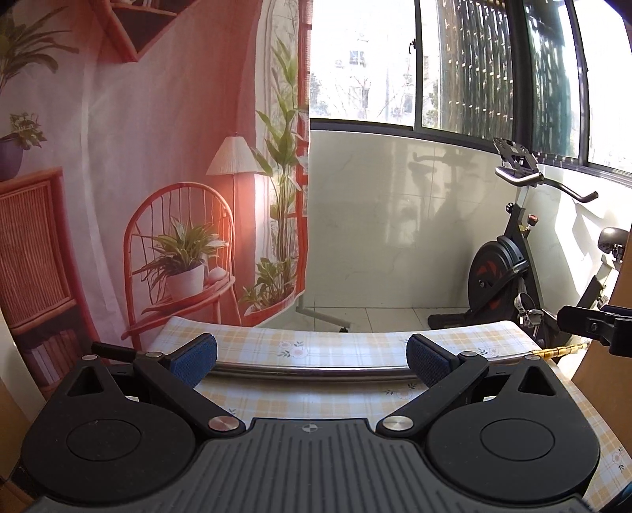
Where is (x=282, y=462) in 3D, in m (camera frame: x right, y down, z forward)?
(-0.006, 0.039, 0.049)

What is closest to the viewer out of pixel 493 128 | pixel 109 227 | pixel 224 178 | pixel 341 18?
pixel 109 227

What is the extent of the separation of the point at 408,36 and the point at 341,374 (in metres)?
1.75

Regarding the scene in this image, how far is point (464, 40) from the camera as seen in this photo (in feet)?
4.15

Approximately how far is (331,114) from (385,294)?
42.06 inches

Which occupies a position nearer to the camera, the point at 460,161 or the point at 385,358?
the point at 385,358

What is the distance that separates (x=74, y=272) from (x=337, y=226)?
1246 mm

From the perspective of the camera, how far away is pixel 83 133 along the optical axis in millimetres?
435

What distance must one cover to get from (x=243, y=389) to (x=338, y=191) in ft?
3.87

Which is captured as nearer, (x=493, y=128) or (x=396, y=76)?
(x=396, y=76)

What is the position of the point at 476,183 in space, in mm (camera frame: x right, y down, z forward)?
(942, -480, 1450)

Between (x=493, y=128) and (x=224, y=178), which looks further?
(x=493, y=128)

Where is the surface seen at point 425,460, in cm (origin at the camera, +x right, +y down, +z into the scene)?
(2.3, 3.9, 4.7)

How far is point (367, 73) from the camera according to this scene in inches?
53.03

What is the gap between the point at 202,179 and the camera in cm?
78.1

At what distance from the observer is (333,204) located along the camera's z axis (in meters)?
1.49

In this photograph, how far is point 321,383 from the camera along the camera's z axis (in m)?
0.51

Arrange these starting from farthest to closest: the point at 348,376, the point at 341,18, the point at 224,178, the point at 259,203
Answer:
the point at 341,18 > the point at 259,203 > the point at 224,178 > the point at 348,376

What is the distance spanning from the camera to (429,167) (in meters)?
1.43

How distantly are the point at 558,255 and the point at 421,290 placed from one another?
84.9cm

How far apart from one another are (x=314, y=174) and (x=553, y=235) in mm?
1282

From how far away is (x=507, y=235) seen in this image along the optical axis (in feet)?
3.90

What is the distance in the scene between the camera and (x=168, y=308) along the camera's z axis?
769 millimetres
